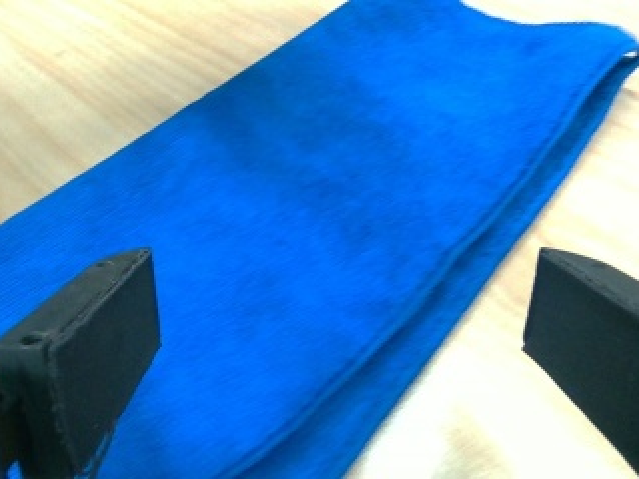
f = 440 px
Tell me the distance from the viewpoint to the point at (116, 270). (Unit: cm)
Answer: The camera is 8 cm from the point at (116, 270).
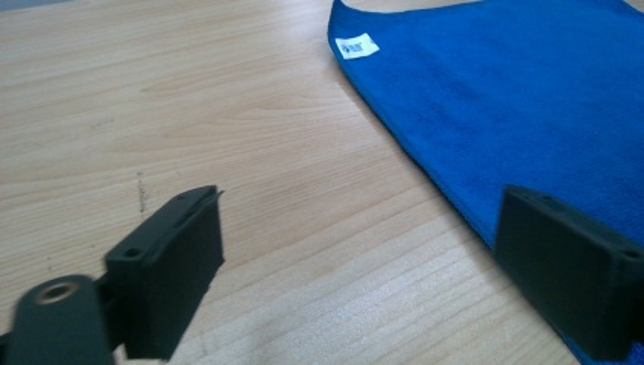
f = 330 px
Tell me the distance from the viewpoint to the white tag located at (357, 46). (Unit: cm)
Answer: The camera is 27 cm from the white tag located at (357, 46).
